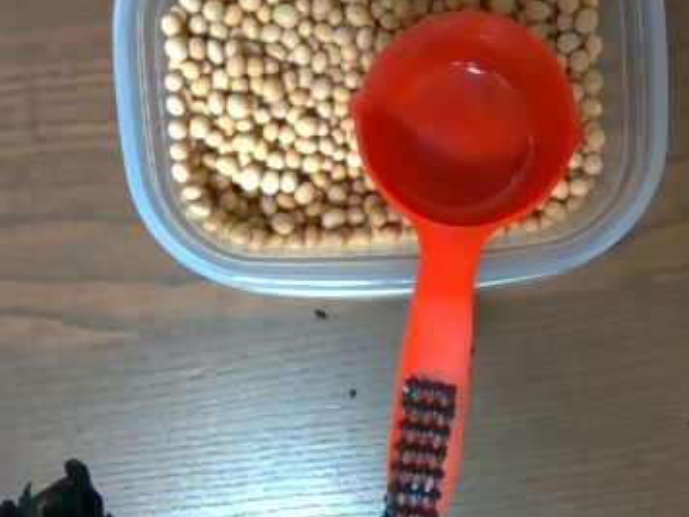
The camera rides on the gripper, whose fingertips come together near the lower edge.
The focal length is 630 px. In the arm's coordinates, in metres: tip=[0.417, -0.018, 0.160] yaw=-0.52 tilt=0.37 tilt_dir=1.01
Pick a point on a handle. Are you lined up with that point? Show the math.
Handle: pixel (434, 361)
Where the gripper would land: (391, 379)
Offset right in the picture ≈ 0.013 m
Offset up in the picture ≈ 0.005 m
Picture right, in the arm's axes = (cos(yaw), sin(yaw)) = (cos(-0.52), sin(-0.52)) = (0.868, -0.497)
Picture up, in the arm's axes = (-sin(yaw), cos(yaw)) = (0.497, 0.868)
Move = offset right · picture right + offset up · picture up = 0.013 · (0.868, -0.497) + 0.005 · (0.497, 0.868) = (0.014, -0.002) m
Target = tip + move = (0.417, -0.018) + (0.014, -0.002) = (0.431, -0.020) m
Length of the move = √(0.014² + (-0.002)²) = 0.014 m
Lined up (within 0.02 m)? 0.014 < 0.02, so yes
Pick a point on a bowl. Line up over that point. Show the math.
Bowl: pixel (525, 256)
Where the gripper would land: (391, 379)
Offset right in the picture ≈ 0.042 m
Offset up in the picture ≈ 0.037 m
Picture right, in the arm's axes = (cos(yaw), sin(yaw)) = (cos(-0.52), sin(-0.52)) = (0.868, -0.497)
Picture up, in the arm's axes = (-sin(yaw), cos(yaw)) = (0.497, 0.868)
Move = offset right · picture right + offset up · picture up = 0.042 · (0.868, -0.497) + 0.037 · (0.497, 0.868) = (0.055, 0.011) m
Target = tip + move = (0.417, -0.018) + (0.055, 0.011) = (0.472, -0.007) m
Length of the move = √(0.055² + 0.011²) = 0.056 m
Already lined up (within 0.02 m)? 0.056 ≥ 0.02, so no
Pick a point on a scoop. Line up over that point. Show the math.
Scoop: pixel (469, 134)
Where the gripper would land: (391, 379)
Offset right in the picture ≈ 0.024 m
Offset up in the picture ≈ 0.073 m
Picture right, in the arm's axes = (cos(yaw), sin(yaw)) = (cos(-0.52), sin(-0.52)) = (0.868, -0.497)
Picture up, in the arm's axes = (-sin(yaw), cos(yaw)) = (0.497, 0.868)
Move = offset right · picture right + offset up · picture up = 0.024 · (0.868, -0.497) + 0.073 · (0.497, 0.868) = (0.057, 0.051) m
Target = tip + move = (0.417, -0.018) + (0.057, 0.051) = (0.474, 0.033) m
Length of the move = √(0.057² + 0.051²) = 0.076 m
Already lined up (within 0.02 m)? 0.076 ≥ 0.02, so no
